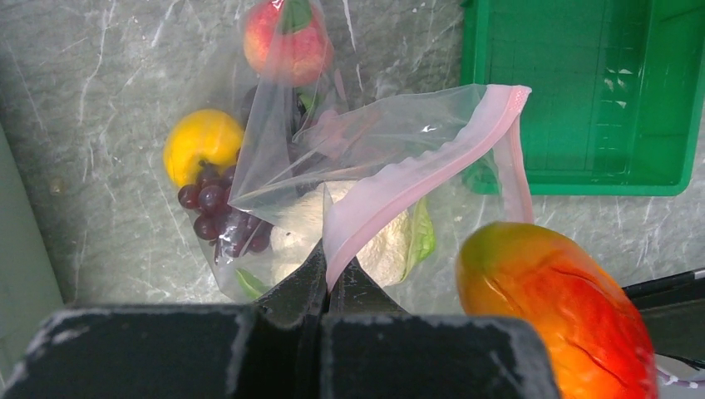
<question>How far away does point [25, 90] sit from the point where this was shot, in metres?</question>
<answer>The camera is 0.334 metres from point [25, 90].</answer>
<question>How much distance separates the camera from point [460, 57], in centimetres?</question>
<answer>Depth: 38.1 centimetres.</answer>
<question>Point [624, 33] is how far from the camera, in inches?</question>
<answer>Estimated at 15.7 inches.</answer>
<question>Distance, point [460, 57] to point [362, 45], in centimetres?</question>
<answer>About 10.7 centimetres.</answer>
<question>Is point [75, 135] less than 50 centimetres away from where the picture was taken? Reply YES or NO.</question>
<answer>YES.</answer>
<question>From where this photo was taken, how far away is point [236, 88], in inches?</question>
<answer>The depth is 14.1 inches.</answer>
